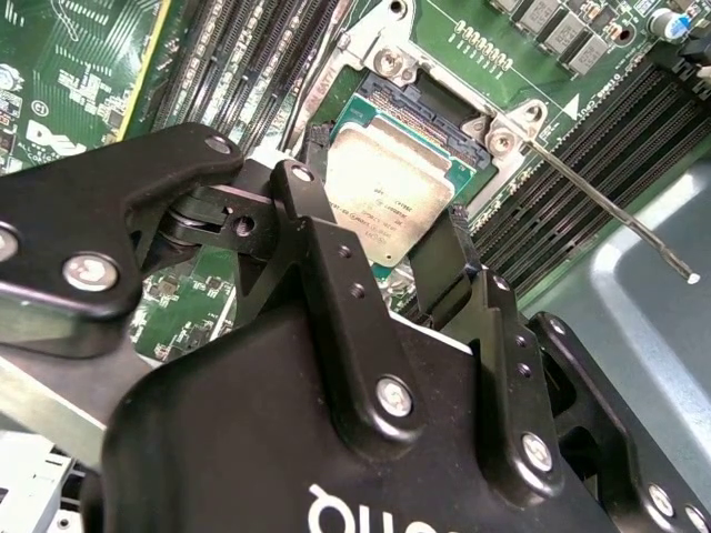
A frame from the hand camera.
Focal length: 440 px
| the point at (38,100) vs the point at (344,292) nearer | The point at (344,292). |
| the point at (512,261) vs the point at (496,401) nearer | The point at (496,401). |
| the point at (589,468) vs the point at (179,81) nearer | The point at (589,468). |
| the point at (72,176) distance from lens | 7.3 cm. |
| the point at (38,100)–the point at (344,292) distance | 13.0 cm. |
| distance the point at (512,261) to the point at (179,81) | 13.7 cm. |
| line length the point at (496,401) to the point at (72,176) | 8.4 cm. |
